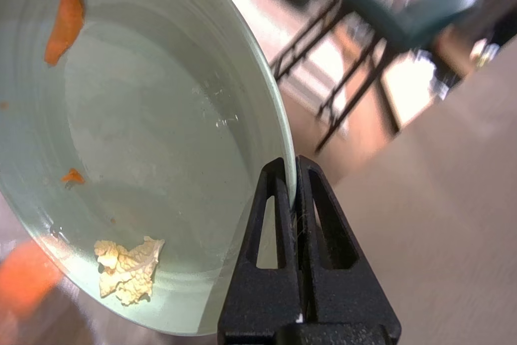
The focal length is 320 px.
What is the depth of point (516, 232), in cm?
36.1
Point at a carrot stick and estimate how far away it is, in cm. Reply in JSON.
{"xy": [64, 30], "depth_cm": 16.5}
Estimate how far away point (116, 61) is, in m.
0.17
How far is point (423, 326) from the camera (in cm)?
38.5
